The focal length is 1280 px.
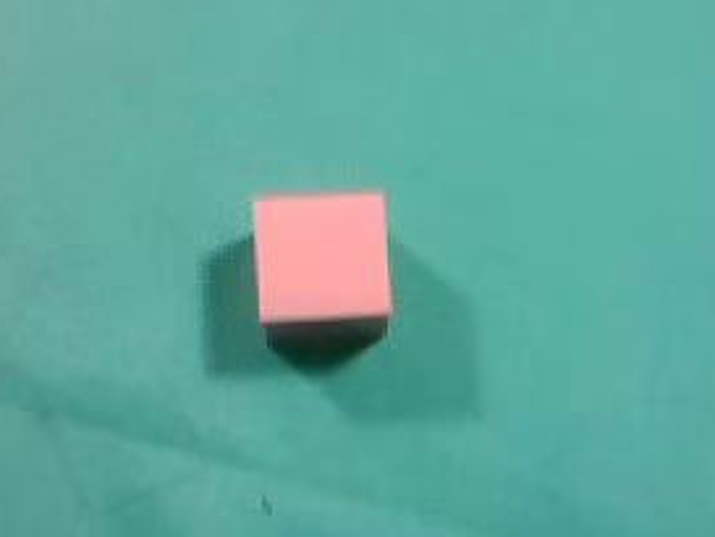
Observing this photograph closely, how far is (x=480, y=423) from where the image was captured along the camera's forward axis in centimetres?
32.7

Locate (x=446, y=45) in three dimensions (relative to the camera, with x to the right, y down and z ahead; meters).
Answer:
(0.024, -0.060, 0.350)

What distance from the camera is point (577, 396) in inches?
12.95

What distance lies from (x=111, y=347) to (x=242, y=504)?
0.170 feet

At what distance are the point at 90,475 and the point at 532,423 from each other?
112mm

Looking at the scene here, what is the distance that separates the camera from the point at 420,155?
343 millimetres

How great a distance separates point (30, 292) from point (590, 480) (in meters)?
0.150

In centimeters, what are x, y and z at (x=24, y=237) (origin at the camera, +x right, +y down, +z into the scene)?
(-8.4, -0.8, 33.6)

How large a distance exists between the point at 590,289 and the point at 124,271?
121 mm

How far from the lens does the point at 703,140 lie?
1.132 feet

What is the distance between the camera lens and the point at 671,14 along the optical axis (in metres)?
0.353

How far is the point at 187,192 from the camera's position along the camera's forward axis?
13.36 inches

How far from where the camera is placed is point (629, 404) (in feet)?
1.079

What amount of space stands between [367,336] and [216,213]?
0.051m

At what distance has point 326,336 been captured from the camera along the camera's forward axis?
12.79 inches

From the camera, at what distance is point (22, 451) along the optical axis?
32.4 cm

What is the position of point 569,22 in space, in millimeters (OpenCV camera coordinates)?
(58, -67, 352)
